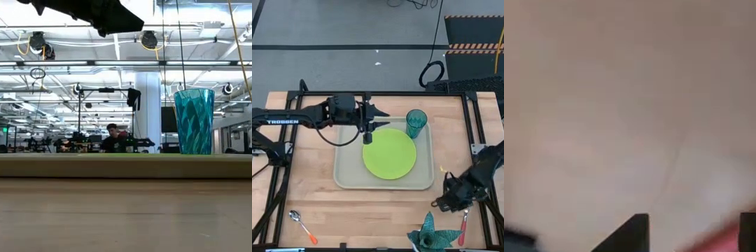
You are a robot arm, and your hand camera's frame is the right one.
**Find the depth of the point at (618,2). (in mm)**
approx. 128 millimeters

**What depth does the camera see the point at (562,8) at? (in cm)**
approx. 13.5 centimeters

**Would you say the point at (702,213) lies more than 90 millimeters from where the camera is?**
yes

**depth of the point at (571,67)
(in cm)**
approx. 15.1 centimeters

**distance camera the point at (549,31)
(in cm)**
approx. 14.2 centimeters

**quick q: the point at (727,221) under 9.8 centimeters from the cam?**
no

